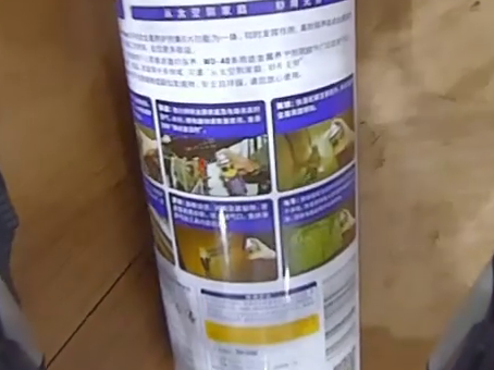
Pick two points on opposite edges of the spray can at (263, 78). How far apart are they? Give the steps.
Real size ≈ 5.8 cm
Edges: (128, 87), (357, 72)
Apparent size = √((357 − 128)² + (87 − 72)²) = 229 px
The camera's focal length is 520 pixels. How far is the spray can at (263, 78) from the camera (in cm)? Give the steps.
Depth = focal length × real size ÷ apparent size = 520 × 5.8 ÷ 229 = 13.2 cm
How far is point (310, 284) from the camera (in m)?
0.139
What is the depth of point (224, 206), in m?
0.129
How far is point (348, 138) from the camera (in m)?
0.138
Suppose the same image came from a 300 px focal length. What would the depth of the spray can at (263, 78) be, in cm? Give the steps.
Depth = focal length × real size ÷ apparent size = 300 × 5.8 ÷ 229 = 7.6 cm
